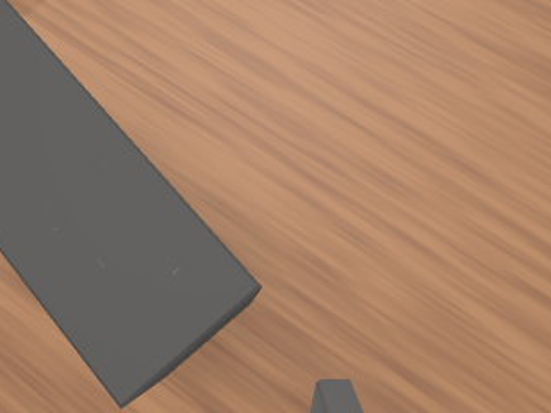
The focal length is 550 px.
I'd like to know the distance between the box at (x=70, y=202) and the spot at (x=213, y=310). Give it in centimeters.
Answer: approx. 4.0 cm
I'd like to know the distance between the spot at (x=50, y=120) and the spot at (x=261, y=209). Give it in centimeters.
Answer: approx. 9.5 cm
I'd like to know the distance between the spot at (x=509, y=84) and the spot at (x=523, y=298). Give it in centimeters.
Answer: approx. 7.6 cm
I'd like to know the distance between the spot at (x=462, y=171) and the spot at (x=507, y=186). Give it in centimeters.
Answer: approx. 1.5 cm
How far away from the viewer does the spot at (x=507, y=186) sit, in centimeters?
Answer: approx. 21.1 cm
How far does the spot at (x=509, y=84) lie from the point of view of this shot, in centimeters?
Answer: approx. 21.9 cm
